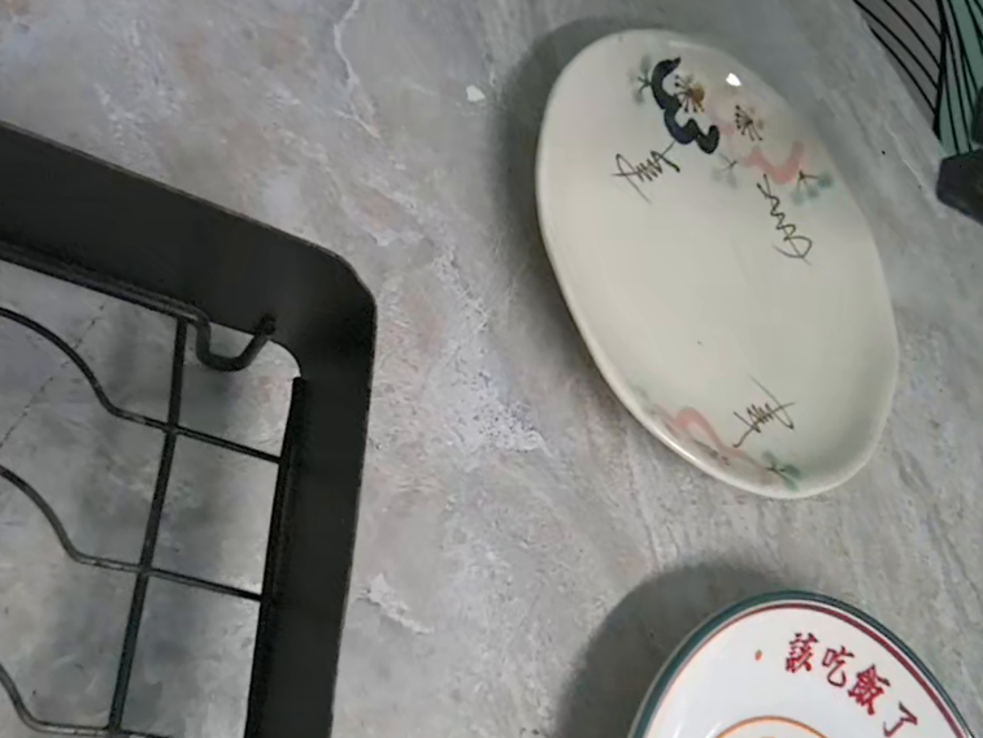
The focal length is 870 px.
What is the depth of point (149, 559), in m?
0.212
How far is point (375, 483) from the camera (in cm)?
27.8
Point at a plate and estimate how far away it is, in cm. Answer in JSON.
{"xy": [703, 218], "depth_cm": 38.6}
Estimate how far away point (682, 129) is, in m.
0.397
